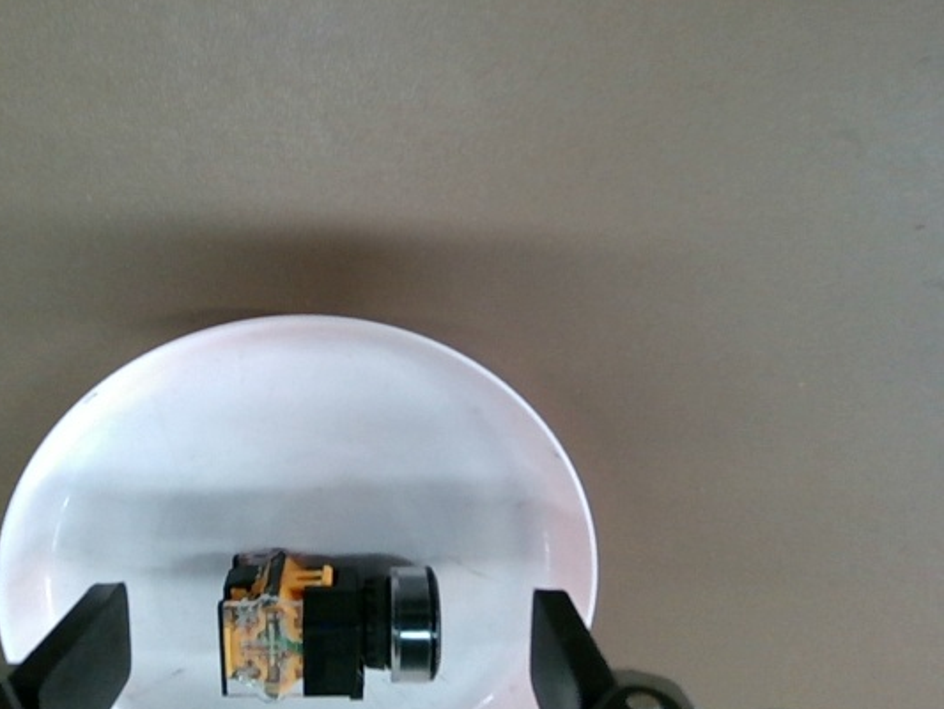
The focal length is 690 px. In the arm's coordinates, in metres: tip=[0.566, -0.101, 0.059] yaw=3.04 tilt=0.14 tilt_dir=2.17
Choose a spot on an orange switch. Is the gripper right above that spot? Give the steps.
Orange switch: pixel (326, 624)
Spot straight below the gripper: (329, 499)
Error right in the picture: about -0.002 m
Error up in the picture: about -0.028 m
Picture right, in the arm's axes = (cos(yaw), sin(yaw)) = (cos(3.04), sin(3.04)) = (-0.995, 0.101)
Picture up, in the arm's axes = (-sin(yaw), cos(yaw)) = (-0.101, -0.995)
Move = error right * picture right + error up * picture up = -0.002 * (-0.995, 0.101) + (-0.028) * (-0.101, -0.995) = (0.005, 0.028) m
New position = tip + move = (0.566, -0.101) + (0.005, 0.028) = (0.571, -0.073) m
Distance to move = sqrt(0.005^2 + 0.028^2) = 0.028 m
Lined up (within 0.02 m)? 0.028 >= 0.02, so no
